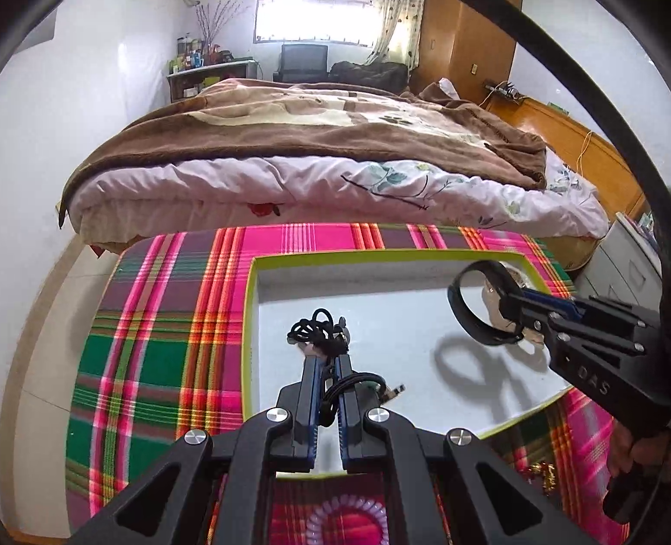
Query: I need the actual distance from pixel (170,92) to pixel (426,260), not the on-screen one. I need it in centimetres.
Result: roughly 258.5 centimetres
Query: What distance separates pixel (349,299) from the camera? I need it in centimetres.
Result: roughly 21.5 centimetres
Query: Is pixel (278,333) further away from the camera than pixel (404,141)?
Result: no
Query: Which is nearer to us in this shot, pixel (355,348) or pixel (426,260)?
Result: pixel (355,348)
Query: Could you estimate how far pixel (262,288) is from the camera? I need it in centimetres.
Result: roughly 20.7 centimetres
